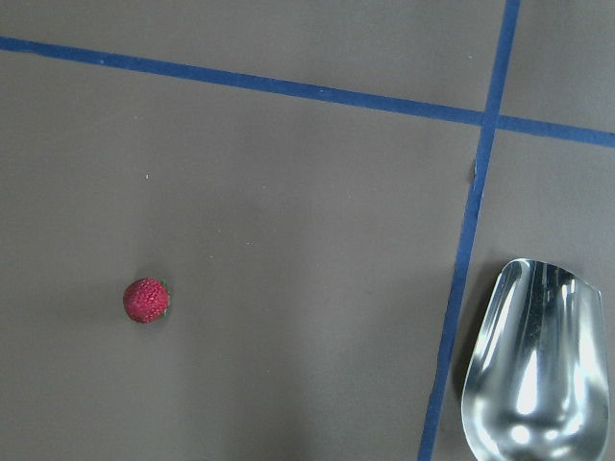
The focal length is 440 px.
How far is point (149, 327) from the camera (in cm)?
33.4
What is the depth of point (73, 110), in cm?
32.9
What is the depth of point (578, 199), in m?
0.32
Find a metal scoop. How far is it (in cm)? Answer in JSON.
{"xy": [532, 375], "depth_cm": 31.0}
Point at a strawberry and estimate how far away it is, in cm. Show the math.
Location: (147, 302)
Opposite edges: (123, 300), (169, 300)
Size in pixels = 169 − 123 = 46 px
Actual size ≈ 3.1 cm
Depth = focal length × actual size ÷ size in pixels = 440 × 3.1 ÷ 46 = 29.7 cm
